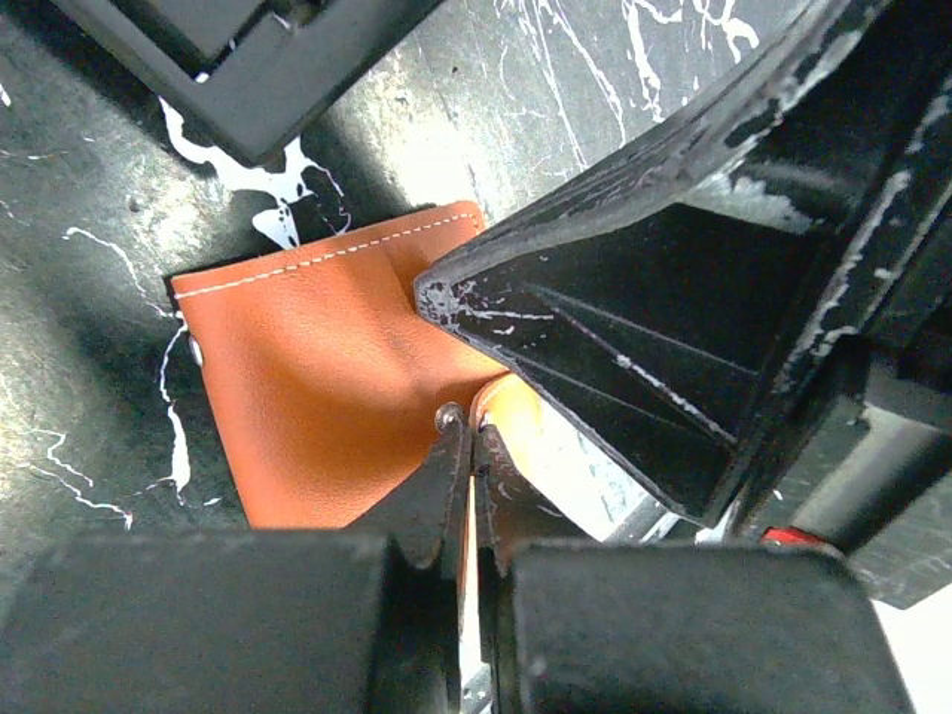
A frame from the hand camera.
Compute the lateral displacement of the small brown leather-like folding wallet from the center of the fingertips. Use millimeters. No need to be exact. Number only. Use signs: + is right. -32
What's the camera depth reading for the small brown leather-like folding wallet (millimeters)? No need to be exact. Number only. 132
